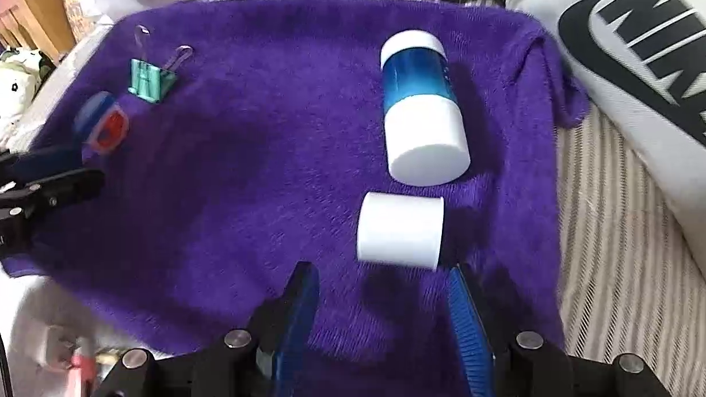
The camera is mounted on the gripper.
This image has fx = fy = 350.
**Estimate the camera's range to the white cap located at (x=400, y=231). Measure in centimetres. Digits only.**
13.3

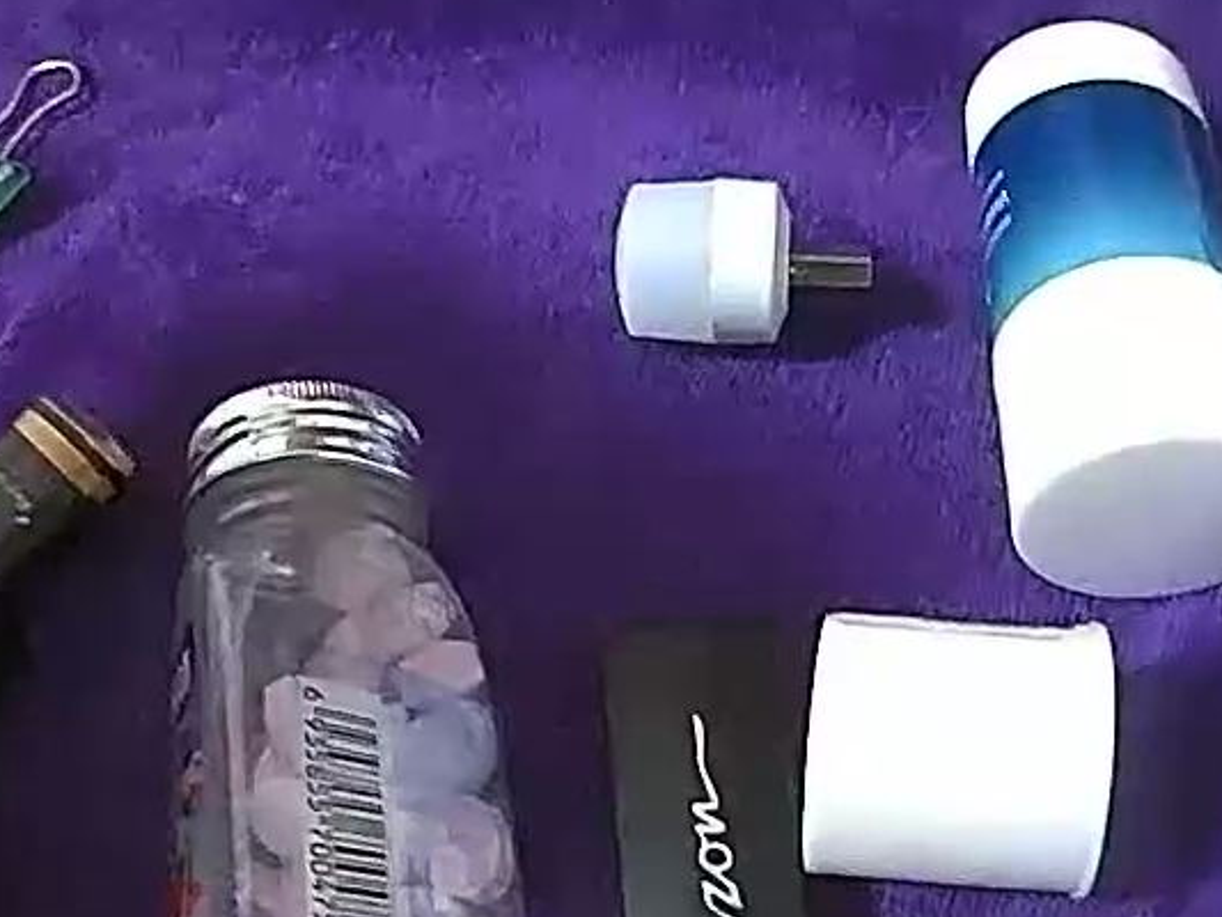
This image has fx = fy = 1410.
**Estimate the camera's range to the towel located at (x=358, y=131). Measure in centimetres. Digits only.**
23.7

